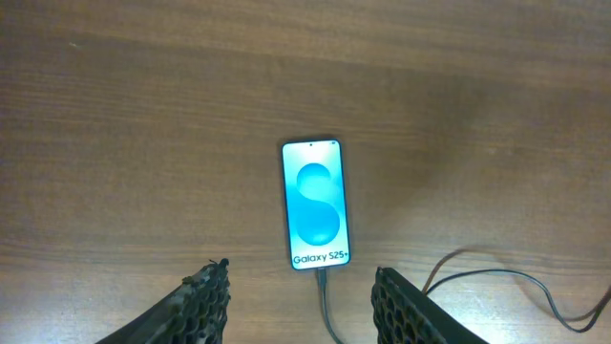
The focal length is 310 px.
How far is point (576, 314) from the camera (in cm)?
44.6
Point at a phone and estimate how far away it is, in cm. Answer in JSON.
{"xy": [312, 166], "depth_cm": 38.8}
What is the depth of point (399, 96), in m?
0.416
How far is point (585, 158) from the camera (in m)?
0.454
